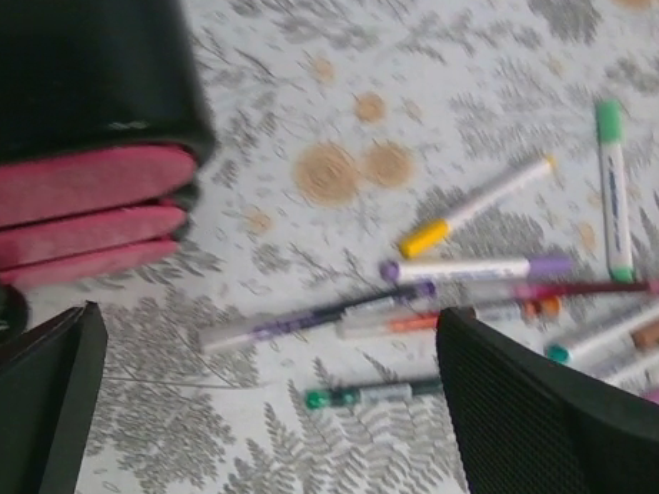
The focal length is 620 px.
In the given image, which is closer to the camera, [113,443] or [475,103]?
[113,443]

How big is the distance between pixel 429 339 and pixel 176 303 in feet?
0.49

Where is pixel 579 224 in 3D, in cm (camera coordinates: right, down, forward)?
(16.3, -1.5, 41.8)

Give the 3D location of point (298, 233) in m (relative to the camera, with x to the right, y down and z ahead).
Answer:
(-0.019, -0.008, 0.361)

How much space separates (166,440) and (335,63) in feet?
0.81

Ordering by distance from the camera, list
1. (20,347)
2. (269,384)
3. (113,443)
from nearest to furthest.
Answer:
(20,347) → (113,443) → (269,384)

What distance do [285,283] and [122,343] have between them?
0.314ft

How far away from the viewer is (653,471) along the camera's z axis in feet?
0.22

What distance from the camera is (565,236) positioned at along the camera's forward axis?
41.3cm

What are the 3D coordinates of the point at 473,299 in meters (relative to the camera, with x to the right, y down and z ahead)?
(0.086, 0.031, 0.380)

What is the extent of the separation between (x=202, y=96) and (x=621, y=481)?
0.513ft

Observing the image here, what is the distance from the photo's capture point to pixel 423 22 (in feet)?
1.36

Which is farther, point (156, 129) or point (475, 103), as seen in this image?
point (475, 103)

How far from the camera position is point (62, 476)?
11.7cm

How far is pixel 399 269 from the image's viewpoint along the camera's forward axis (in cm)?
36.4

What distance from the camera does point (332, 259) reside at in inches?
14.33

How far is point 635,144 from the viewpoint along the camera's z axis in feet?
1.46

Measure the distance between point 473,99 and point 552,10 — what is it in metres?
0.10

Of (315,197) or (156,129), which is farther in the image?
(315,197)

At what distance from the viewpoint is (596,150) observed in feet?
1.43

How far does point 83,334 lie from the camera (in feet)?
0.42

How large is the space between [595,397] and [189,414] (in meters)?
0.27

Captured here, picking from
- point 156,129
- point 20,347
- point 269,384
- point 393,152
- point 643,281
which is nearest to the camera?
point 20,347
